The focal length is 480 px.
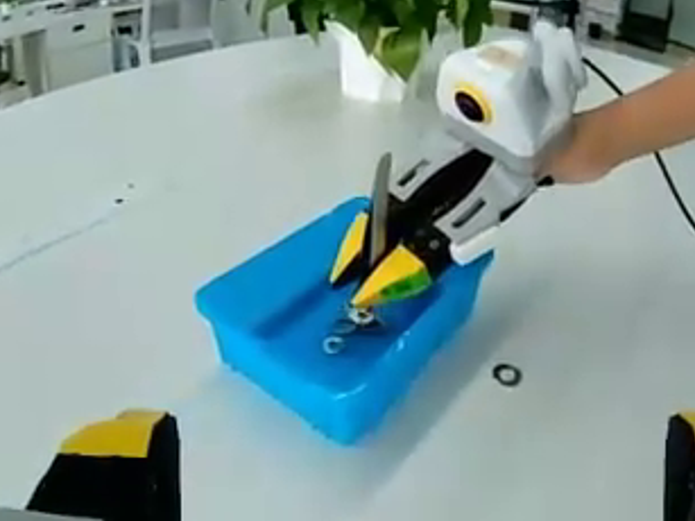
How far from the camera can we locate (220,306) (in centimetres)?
29.2

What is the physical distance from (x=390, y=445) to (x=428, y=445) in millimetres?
21

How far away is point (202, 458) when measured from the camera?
9.50 inches

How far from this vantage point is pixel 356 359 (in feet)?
0.997

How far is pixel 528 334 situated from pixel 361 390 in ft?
0.508

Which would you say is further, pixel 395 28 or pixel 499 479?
pixel 395 28

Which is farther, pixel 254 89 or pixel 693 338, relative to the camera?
pixel 254 89

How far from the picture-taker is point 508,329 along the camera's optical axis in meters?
0.326

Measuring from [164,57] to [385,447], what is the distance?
2567mm

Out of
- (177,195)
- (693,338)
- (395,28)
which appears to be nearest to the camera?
(693,338)

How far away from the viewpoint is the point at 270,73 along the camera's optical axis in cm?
87.9

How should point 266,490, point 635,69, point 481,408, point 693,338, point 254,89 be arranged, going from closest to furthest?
point 266,490 → point 481,408 → point 693,338 → point 254,89 → point 635,69

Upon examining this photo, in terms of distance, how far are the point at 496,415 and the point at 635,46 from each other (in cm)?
566.3

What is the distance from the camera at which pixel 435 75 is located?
2.955ft

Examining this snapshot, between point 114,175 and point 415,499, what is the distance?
0.471 m

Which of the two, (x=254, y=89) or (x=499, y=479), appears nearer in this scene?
(x=499, y=479)

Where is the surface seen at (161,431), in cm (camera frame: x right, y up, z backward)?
(-4.6, -4.2, -10.5)

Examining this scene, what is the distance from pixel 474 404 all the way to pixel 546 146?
161mm

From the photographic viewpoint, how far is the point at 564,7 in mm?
1613

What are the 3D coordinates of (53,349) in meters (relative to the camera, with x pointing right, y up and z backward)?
(-0.213, -0.069, -0.293)

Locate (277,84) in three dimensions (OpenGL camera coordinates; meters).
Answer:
(-0.133, 0.311, -0.816)

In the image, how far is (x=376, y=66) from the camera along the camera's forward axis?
0.704 metres

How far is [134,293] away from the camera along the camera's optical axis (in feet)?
1.149
